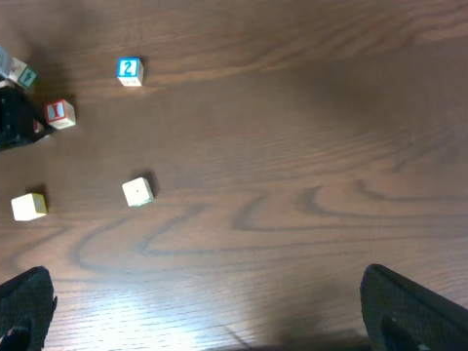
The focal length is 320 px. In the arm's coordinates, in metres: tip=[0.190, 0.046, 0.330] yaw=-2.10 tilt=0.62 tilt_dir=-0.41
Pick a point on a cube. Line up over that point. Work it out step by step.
Cube: at (136, 188)
Spot straight below the gripper: (224, 247)
Gap right in the image ≈ -0.115 m
Gap up in the image ≈ 0.076 m
Image right, in the arm's axes = (cos(yaw), sin(yaw)) = (cos(-2.10), sin(-2.10)) = (-0.505, -0.863)
Image up, in the arm's axes = (-sin(yaw), cos(yaw)) = (0.863, -0.505)
Move = gap right × image right + gap up × image up = -0.115 × (-0.505, -0.863) + 0.076 × (0.863, -0.505) = (0.124, 0.061) m
New position = tip + move = (0.190, 0.046) + (0.124, 0.061) = (0.314, 0.107) m
Distance to move = √(0.124² + 0.061²) = 0.138 m
Lined up before the move (within 0.02 m)? 0.138 ≥ 0.02, so no
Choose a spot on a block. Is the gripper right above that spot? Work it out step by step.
Block: at (27, 205)
Spot straight below the gripper: (224, 247)
Gap right in the image ≈ -0.267 m
Gap up in the image ≈ 0.054 m
Image right, in the arm's axes = (cos(yaw), sin(yaw)) = (cos(-2.10), sin(-2.10)) = (-0.505, -0.863)
Image up, in the arm's axes = (-sin(yaw), cos(yaw)) = (0.863, -0.505)
Move = gap right × image right + gap up × image up = -0.267 × (-0.505, -0.863) + 0.054 × (0.863, -0.505) = (0.181, 0.203) m
New position = tip + move = (0.190, 0.046) + (0.181, 0.203) = (0.371, 0.249) m
Distance to move = √(0.181² + 0.203²) = 0.272 m
Lined up (within 0.02 m)? 0.272 ≥ 0.02, so no
